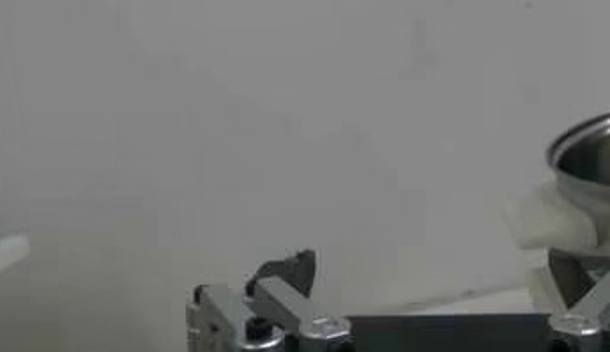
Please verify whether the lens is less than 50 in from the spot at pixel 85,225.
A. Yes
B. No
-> A.
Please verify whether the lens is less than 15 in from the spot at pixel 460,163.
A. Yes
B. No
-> B.
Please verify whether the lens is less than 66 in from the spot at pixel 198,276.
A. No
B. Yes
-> B.
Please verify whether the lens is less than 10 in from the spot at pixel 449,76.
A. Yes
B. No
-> B.
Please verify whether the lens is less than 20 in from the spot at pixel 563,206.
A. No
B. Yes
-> B.
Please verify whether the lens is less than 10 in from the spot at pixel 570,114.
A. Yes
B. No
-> B.
